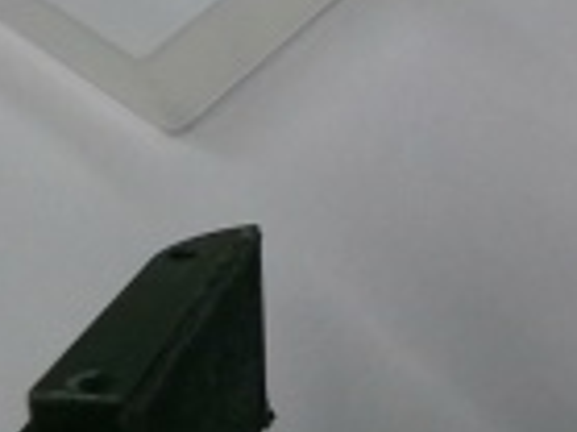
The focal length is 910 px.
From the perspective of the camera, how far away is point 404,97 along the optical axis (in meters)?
0.163

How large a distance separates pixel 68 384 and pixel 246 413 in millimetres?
27

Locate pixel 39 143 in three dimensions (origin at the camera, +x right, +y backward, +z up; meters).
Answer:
(-0.043, -0.171, 0.013)

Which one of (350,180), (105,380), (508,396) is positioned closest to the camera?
(105,380)

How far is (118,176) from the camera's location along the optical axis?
6.46 inches

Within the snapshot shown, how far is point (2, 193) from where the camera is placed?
0.546 ft

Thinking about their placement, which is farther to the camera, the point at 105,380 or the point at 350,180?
the point at 350,180

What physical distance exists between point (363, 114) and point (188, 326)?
0.299ft

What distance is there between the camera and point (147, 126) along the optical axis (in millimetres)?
169

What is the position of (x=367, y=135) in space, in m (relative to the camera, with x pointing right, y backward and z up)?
(0.014, -0.160, 0.014)

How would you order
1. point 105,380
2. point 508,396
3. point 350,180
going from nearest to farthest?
point 105,380, point 508,396, point 350,180

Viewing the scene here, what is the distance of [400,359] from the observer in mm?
136

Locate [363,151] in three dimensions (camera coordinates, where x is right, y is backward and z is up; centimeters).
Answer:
(1.4, -15.8, 1.1)

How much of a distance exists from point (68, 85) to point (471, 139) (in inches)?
3.01

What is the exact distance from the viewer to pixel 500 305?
13.8 cm

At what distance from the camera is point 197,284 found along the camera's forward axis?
0.085 metres

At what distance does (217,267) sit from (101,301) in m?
0.068

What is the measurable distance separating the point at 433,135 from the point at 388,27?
0.028 meters

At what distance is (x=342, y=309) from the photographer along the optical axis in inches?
5.59

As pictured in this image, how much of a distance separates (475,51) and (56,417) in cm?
11.9

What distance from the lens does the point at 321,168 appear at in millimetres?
158

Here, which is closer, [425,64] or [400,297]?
[400,297]

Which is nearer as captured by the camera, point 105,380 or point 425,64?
point 105,380
